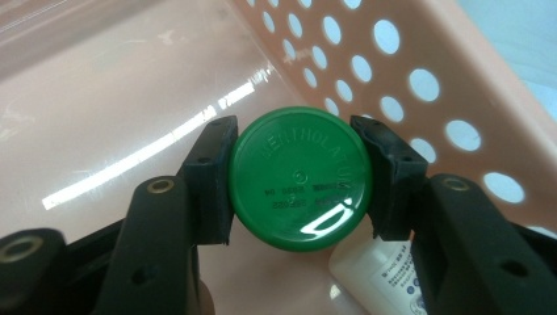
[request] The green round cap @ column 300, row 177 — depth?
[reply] The depth is 7.3 centimeters.
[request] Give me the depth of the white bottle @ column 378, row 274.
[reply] Around 9.7 centimeters.
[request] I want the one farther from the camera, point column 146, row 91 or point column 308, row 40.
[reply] Point column 146, row 91, by depth.
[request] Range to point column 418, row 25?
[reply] Roughly 6.1 centimeters.
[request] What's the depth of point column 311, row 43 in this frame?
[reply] Roughly 10.1 centimeters.
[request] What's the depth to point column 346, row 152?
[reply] It's about 7.5 centimeters away.
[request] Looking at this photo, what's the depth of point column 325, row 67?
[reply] Maybe 10.3 centimeters.
